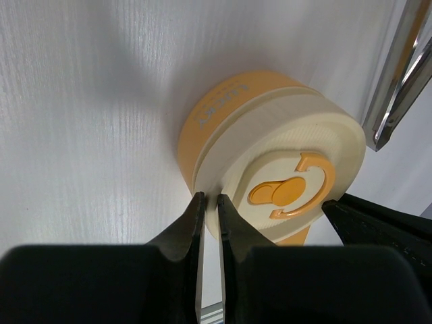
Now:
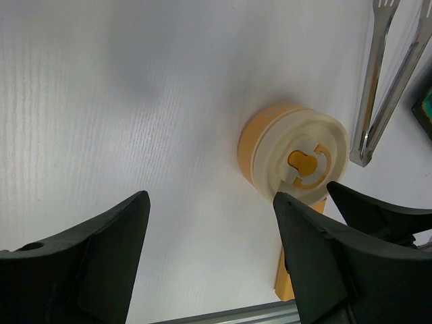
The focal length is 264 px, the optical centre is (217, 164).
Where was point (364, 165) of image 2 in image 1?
[378, 149]
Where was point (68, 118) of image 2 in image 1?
out of view
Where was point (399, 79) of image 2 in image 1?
out of view
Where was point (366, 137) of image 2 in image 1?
[387, 112]
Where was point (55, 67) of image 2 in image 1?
out of view
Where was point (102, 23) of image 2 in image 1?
out of view
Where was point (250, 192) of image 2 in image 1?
hidden
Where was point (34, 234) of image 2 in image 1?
out of view
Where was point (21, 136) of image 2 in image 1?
out of view
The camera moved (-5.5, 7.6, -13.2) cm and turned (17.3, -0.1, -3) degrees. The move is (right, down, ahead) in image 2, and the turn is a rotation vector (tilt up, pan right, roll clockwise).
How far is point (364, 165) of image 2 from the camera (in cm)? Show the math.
Same point in image 1: (378, 149)
Lens distortion: small
Corrected for the turn = (378, 149) rotated by (-17.3, 0.1, 3) degrees = (383, 239)
Shift in y = 239 − 165 = 74 px
Pixels from centre = 239 − 164 = 75 px
Depth = (focal length × move down − pixels from centre × move ahead) ÷ shift = (264 × 7.6 − 75 × (-13.2)) ÷ 74 = (2006.4 − (-990)) ÷ 74 = 2996.4 ÷ 74 = 40.5 cm
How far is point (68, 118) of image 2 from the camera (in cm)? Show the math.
Same point in image 1: out of view, so can't triangulate
Depth ≈ 24.1 cm
